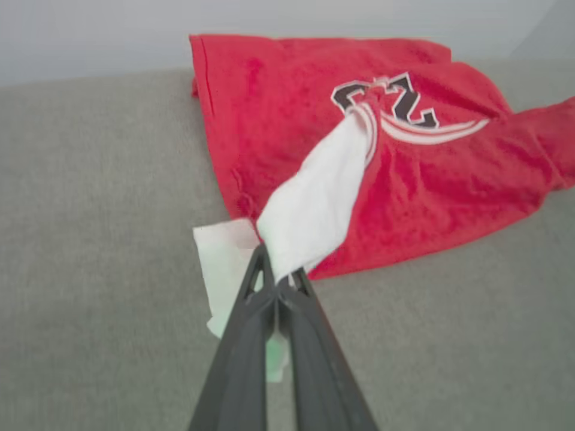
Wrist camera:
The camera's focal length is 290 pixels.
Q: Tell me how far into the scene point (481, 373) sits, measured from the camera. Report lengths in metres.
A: 0.207 metres
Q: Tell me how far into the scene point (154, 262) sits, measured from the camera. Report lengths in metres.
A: 0.207 metres
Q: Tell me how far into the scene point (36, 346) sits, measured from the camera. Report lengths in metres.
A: 0.170 metres
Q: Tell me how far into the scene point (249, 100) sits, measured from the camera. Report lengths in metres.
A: 0.269 metres
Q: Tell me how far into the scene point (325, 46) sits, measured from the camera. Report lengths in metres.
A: 0.316 metres
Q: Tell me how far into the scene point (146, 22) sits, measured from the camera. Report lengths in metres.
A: 0.353 metres
